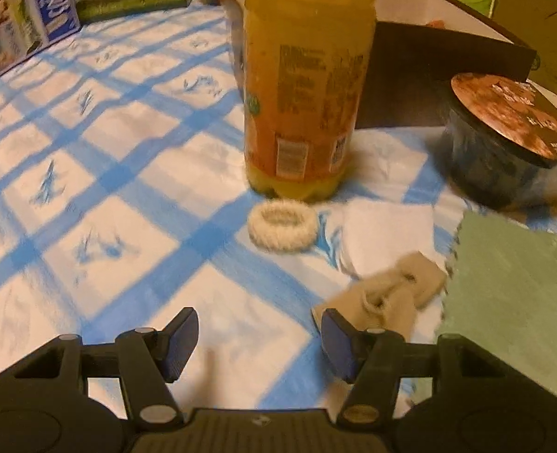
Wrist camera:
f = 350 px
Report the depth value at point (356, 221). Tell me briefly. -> From the lens, point (356, 221) is about 10.4 in away.
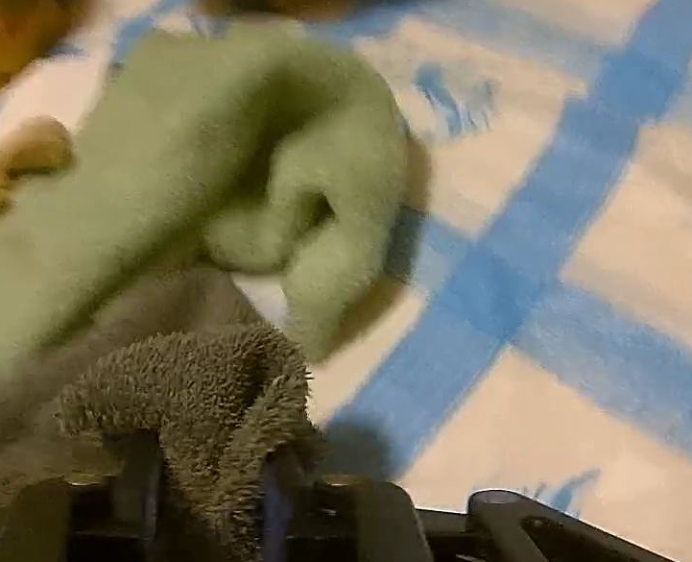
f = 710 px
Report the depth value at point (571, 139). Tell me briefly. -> From the lens, point (571, 139) is about 9.2 in away.
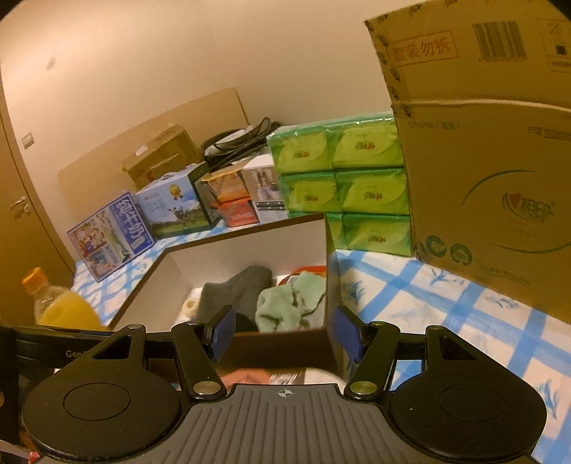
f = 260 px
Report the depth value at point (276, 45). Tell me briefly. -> From the lens, point (276, 45) is about 43.4 in away.
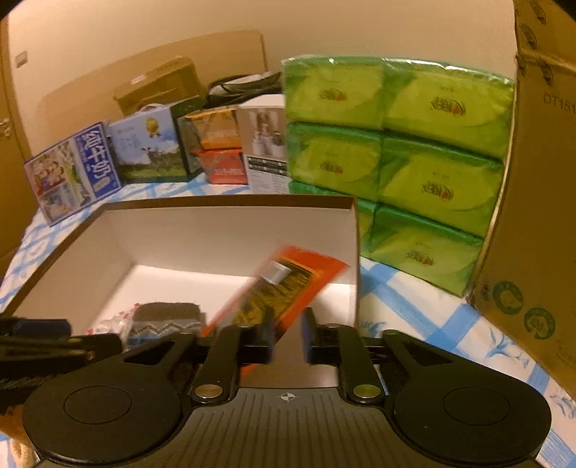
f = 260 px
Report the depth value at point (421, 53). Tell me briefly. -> From the lens, point (421, 53) is about 23.7 in away.
